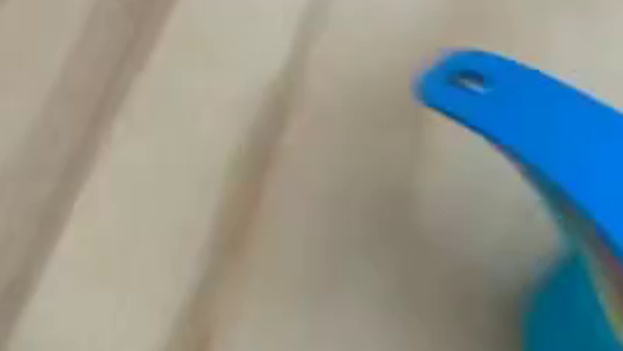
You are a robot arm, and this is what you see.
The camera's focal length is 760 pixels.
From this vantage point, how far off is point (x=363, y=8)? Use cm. 29.2 centimetres
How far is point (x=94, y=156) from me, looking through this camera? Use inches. 9.2 inches
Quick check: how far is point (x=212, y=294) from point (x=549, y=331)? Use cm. 9.9 centimetres
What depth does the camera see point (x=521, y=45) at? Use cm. 30.2 centimetres
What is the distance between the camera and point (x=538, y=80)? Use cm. 20.1 centimetres
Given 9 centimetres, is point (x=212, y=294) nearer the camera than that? No
